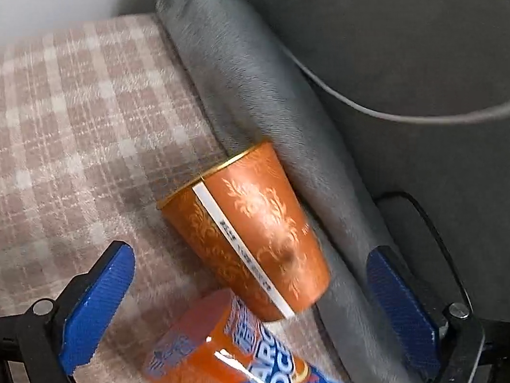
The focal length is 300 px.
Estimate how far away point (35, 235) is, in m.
0.14
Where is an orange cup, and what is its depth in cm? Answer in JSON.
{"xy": [239, 215], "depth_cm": 12.5}
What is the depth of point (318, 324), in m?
0.18
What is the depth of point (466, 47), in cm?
10.1
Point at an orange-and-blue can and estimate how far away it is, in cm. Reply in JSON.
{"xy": [220, 362], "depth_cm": 9.8}
